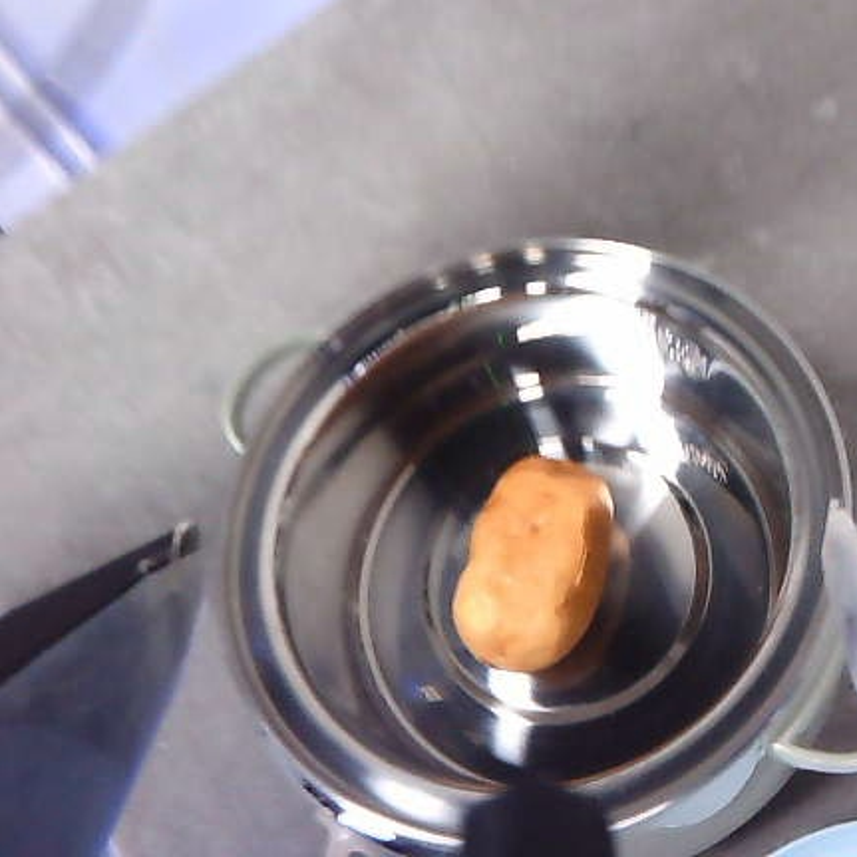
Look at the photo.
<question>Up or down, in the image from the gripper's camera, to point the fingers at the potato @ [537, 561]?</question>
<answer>down</answer>
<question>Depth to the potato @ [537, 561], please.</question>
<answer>approx. 35.4 cm</answer>
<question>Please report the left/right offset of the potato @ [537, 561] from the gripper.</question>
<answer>right by 0.6 cm</answer>
